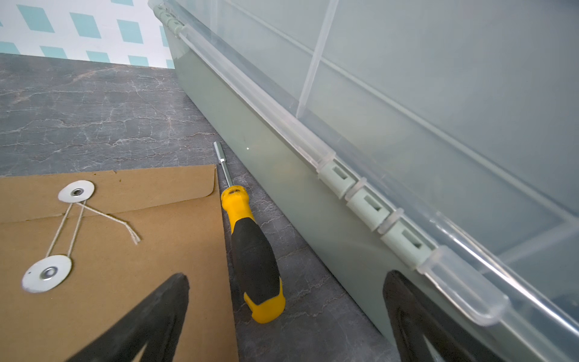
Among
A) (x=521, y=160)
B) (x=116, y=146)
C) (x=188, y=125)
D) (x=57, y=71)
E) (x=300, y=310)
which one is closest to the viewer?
(x=521, y=160)

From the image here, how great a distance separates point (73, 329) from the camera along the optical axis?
13.8cm

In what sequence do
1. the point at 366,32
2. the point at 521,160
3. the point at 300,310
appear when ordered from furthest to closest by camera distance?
the point at 300,310 > the point at 366,32 > the point at 521,160

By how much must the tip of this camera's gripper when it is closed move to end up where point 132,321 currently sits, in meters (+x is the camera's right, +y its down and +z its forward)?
(-0.052, -0.005, -0.028)

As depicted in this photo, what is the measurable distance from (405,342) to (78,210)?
10.04 inches

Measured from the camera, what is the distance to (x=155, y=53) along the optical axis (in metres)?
0.408

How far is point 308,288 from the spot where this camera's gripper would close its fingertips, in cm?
8.9

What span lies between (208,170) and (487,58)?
0.733ft

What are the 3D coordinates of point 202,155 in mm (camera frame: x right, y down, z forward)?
(-100, -22, 245)

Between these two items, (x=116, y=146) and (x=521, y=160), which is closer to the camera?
(x=521, y=160)

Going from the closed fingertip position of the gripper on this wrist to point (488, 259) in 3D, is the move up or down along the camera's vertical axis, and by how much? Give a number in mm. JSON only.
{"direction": "up", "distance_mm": 19}

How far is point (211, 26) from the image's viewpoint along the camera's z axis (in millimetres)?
205

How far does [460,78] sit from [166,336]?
145 millimetres

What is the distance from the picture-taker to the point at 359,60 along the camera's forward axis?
94 millimetres

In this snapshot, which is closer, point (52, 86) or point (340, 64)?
point (340, 64)

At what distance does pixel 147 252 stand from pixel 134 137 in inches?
5.78

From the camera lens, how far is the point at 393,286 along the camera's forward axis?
0.088 m

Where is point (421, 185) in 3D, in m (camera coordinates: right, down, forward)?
(0.063, 0.004, 0.094)

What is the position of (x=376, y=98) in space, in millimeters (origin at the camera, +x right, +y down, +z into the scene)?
(43, -33, 95)

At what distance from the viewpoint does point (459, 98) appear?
74mm

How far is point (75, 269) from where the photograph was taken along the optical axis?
0.517 ft

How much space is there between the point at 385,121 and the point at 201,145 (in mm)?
222

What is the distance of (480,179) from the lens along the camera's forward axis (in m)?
0.077

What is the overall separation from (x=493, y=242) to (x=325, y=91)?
9.9 cm

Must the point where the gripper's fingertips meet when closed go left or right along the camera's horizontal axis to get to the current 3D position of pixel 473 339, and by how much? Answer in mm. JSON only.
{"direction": "right", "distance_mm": 57}

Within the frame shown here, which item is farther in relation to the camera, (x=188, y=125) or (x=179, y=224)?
(x=188, y=125)

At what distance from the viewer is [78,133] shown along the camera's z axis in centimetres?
23.9
